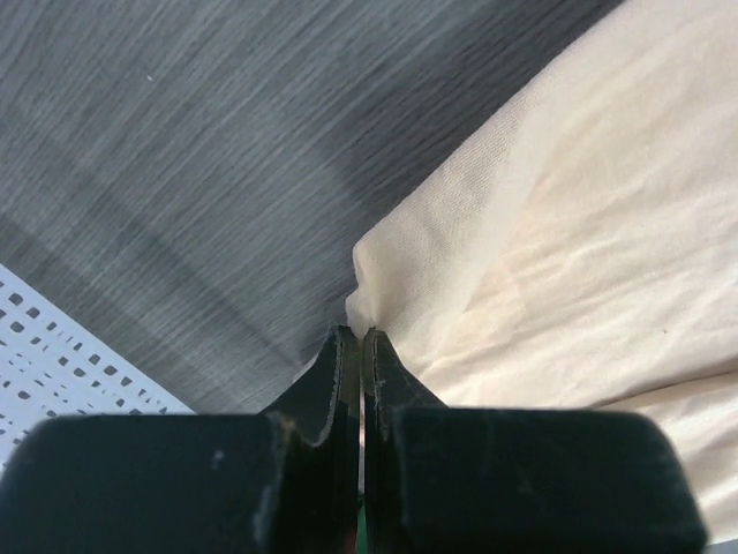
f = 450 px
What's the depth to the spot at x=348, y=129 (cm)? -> about 17.6 centimetres
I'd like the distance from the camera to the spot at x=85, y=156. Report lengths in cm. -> about 18.9 centimetres
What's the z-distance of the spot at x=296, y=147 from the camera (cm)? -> about 18.1 centimetres
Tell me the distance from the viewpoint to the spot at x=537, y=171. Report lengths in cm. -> about 16.9 centimetres
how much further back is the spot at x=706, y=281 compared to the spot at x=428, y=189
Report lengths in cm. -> about 2.7 centimetres
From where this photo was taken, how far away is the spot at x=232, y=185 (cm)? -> about 19.1 centimetres
